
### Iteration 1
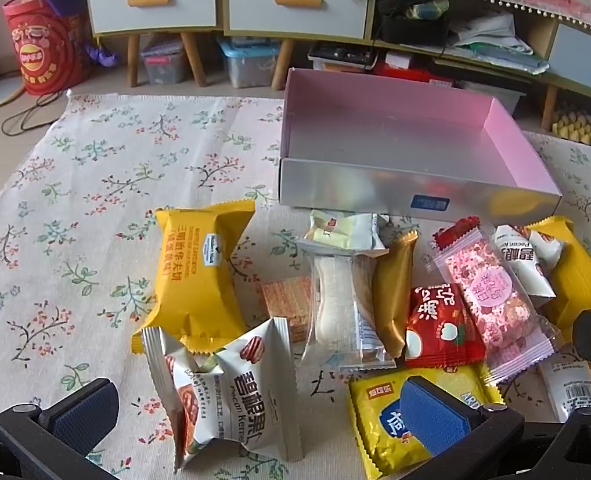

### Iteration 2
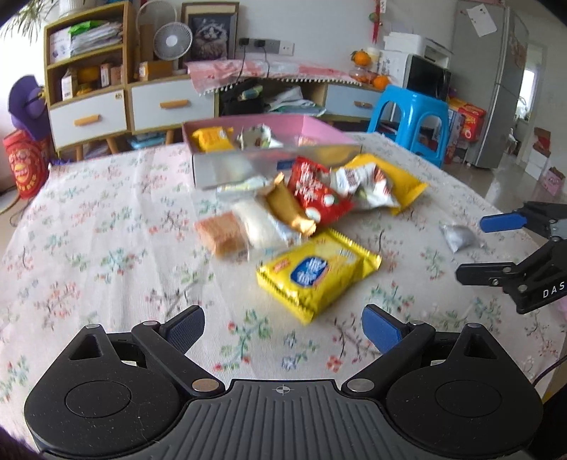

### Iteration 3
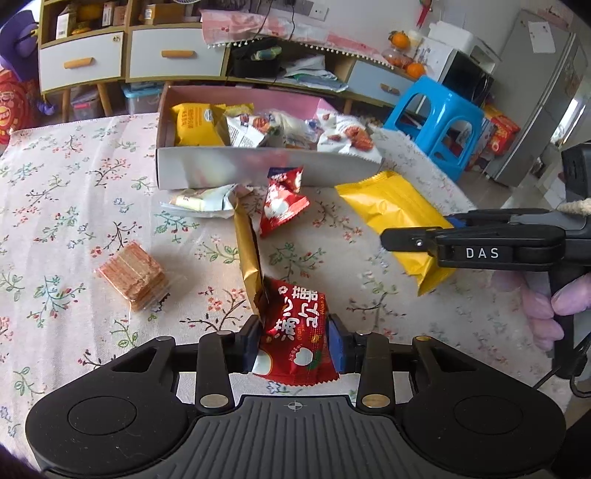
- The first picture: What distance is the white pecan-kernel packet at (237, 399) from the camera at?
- Its depth is about 19.4cm.
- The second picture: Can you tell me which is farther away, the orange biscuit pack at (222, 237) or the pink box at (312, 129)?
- The pink box.
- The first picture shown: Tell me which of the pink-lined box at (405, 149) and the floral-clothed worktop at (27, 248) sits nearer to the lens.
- It looks like the floral-clothed worktop is nearer.
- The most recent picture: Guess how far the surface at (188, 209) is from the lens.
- I'd say 20.5cm.
